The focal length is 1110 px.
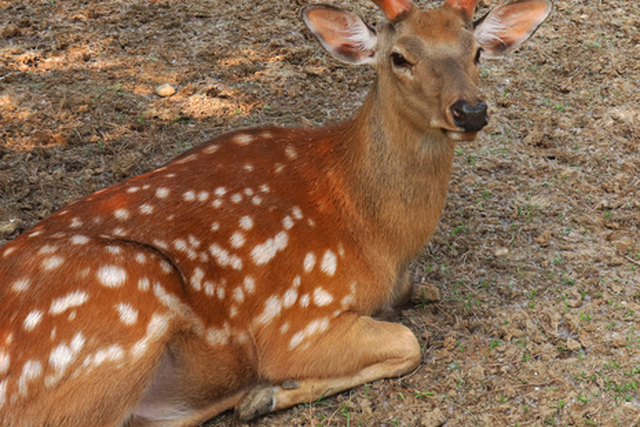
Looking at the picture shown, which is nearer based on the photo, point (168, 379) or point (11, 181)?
point (168, 379)

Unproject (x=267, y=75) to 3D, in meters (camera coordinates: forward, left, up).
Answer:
(5.28, 0.25, 0.66)

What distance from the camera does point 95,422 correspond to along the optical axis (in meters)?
3.07

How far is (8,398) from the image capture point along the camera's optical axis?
3008mm

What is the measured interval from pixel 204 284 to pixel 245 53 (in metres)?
2.36

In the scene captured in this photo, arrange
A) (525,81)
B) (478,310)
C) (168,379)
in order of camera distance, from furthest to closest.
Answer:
(525,81) → (478,310) → (168,379)

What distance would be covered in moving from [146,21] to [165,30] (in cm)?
17

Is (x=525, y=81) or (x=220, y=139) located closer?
(x=220, y=139)

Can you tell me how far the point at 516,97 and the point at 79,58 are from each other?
83.3 inches

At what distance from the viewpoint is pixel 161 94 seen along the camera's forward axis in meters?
5.08

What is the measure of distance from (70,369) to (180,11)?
319 cm

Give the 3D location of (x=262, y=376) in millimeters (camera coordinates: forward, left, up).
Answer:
(3415, 174, -489)

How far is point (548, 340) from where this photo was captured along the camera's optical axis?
12.1ft

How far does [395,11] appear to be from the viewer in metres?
3.51

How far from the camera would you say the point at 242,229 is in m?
3.40

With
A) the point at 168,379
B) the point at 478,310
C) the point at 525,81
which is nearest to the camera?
the point at 168,379

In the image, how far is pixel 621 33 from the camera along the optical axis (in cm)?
556

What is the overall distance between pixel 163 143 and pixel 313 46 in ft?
3.75

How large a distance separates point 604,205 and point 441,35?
4.56ft

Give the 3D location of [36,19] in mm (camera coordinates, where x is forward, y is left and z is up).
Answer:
(5768, 1484, 1012)

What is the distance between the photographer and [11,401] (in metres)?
3.01

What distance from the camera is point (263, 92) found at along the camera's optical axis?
514 cm

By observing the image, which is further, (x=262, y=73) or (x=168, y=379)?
(x=262, y=73)
